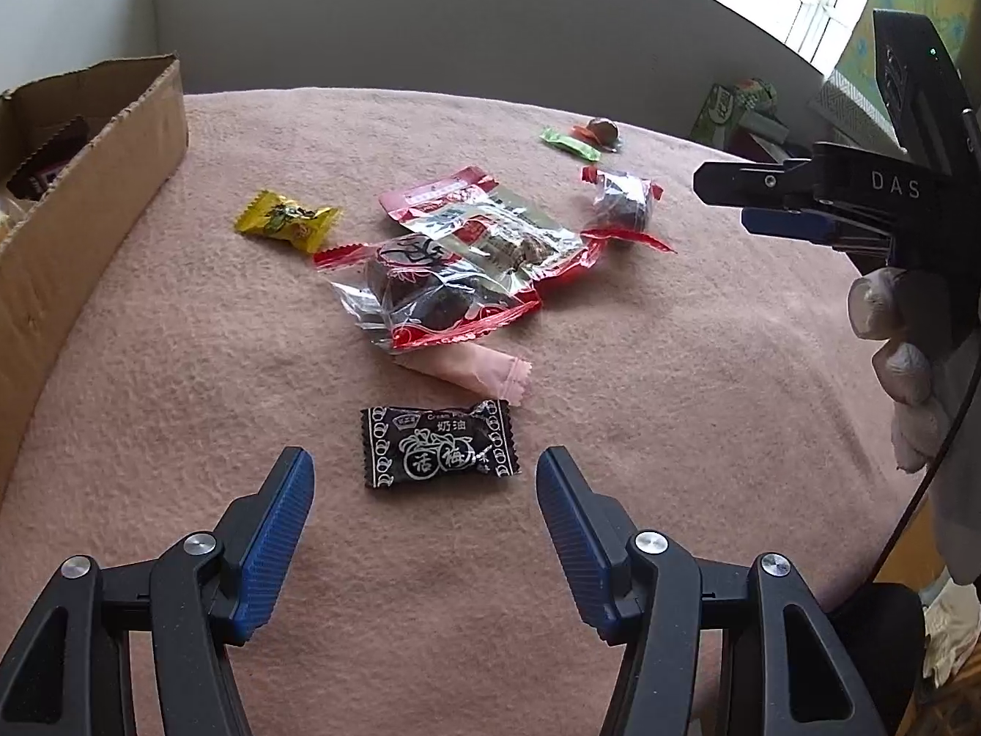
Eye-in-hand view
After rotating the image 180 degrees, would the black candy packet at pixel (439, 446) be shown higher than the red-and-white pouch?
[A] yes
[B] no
[A] yes
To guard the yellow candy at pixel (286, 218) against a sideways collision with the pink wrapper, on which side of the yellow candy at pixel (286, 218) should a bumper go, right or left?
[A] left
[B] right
[B] right
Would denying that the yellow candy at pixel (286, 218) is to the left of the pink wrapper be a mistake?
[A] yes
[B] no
[A] yes
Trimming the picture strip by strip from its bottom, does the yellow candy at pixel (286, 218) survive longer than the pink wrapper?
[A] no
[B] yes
[B] yes
